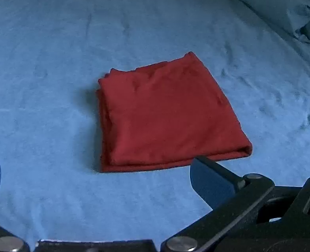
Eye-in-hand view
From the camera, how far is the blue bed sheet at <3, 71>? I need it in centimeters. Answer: About 59.9 centimetres.
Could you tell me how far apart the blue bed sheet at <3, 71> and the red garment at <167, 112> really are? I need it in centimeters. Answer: About 38.9 centimetres.
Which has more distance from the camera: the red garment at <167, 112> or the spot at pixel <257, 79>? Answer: The spot at pixel <257, 79>.
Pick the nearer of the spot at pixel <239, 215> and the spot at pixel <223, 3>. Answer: The spot at pixel <239, 215>.
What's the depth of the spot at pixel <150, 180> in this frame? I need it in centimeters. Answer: About 39.7 centimetres.
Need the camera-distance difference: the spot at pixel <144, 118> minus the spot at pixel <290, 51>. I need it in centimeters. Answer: About -24.3 centimetres.
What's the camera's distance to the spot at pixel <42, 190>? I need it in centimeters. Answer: About 36.9 centimetres.
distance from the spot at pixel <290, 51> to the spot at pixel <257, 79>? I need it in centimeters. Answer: About 21.5 centimetres.
